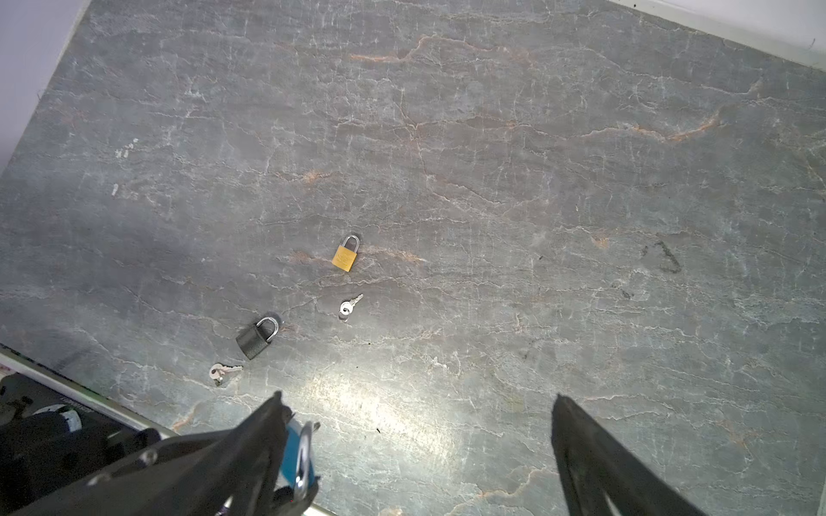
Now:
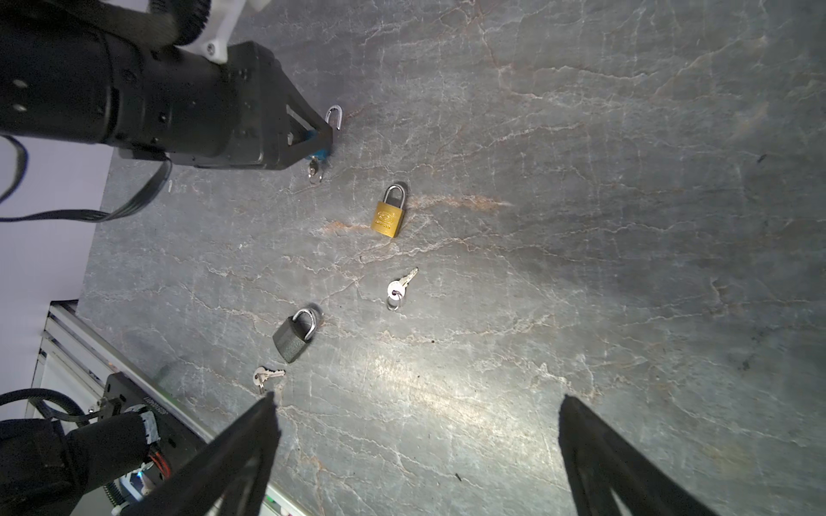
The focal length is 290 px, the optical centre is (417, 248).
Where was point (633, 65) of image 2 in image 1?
[495, 196]
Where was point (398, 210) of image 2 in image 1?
[353, 253]
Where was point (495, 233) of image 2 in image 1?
[415, 277]
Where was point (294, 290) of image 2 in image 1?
[257, 302]
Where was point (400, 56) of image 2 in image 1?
[363, 145]
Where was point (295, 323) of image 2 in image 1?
[258, 328]
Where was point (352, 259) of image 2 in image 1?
[312, 282]
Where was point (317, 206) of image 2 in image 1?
[285, 238]
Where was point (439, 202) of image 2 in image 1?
[381, 251]
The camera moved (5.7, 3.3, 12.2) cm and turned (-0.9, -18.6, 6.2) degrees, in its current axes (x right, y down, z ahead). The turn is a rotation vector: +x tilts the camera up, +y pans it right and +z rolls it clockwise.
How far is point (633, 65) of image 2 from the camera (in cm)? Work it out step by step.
Same point in image 1: (495, 196)
Lens distortion: small, but non-square pixels can throw off triangulation
Depth ~ 19.9 cm
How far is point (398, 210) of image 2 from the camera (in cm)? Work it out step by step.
Same point in image 1: (353, 253)
Lens distortion: small
Corrected for the turn = (353, 253) rotated by (0.9, 18.6, -6.2) degrees = (449, 250)
Disparity in x = 449 - 398 = 51 px
Pixels from centre = 449 - 417 = 32 px
Depth = (focal length * move right - pixels from centre * move ahead) / disparity = (290 * 5.7 - 32 * 12.2) / 51 = (1653 - 390.4) / 51 = 1262.6 / 51 = 24.8 cm
